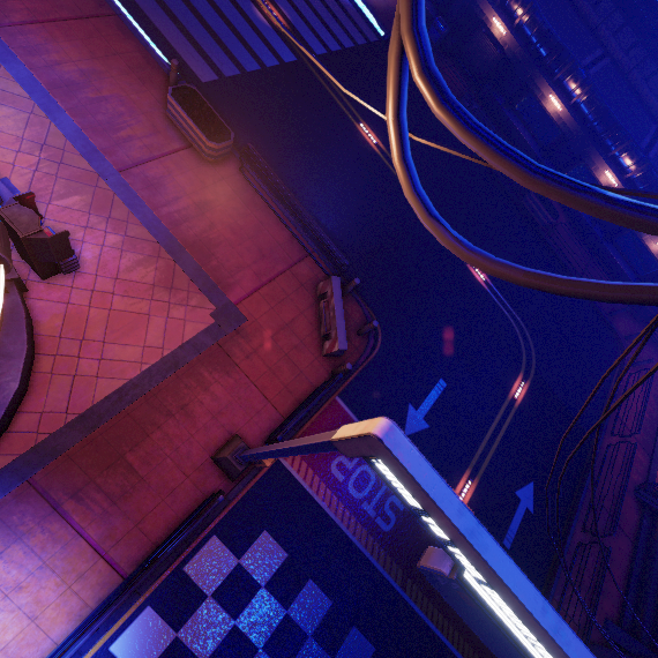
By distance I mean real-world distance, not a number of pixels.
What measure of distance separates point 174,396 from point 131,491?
92.0 inches

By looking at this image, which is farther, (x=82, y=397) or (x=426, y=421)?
(x=426, y=421)

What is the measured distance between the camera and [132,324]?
32.3 ft

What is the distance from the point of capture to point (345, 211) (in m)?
14.7

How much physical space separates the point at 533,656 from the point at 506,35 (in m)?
25.8

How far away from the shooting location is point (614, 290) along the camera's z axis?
331 centimetres

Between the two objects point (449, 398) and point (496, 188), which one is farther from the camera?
point (496, 188)

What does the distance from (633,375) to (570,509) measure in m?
9.98

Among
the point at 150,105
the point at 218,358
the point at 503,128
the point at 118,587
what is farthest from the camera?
the point at 503,128

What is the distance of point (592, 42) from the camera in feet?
54.6

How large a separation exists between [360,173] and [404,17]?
1344 centimetres

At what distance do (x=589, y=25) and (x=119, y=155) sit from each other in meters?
21.6

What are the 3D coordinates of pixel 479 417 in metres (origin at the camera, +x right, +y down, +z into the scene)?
(5.97, 3.50, 14.22)

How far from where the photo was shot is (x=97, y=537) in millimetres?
8103

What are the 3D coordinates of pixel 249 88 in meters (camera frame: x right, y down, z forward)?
(-2.99, -9.22, 14.66)

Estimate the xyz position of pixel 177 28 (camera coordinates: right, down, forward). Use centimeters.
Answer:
(-548, -1091, 1407)

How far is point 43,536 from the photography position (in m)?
7.76

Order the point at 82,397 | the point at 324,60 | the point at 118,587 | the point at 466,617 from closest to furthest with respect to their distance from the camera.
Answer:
the point at 466,617, the point at 118,587, the point at 82,397, the point at 324,60

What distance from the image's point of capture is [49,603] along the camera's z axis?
24.4ft

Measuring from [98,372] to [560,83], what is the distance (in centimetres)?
2548

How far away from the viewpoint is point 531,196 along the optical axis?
1991 centimetres

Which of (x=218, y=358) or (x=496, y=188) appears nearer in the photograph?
(x=218, y=358)

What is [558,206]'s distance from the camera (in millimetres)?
22334
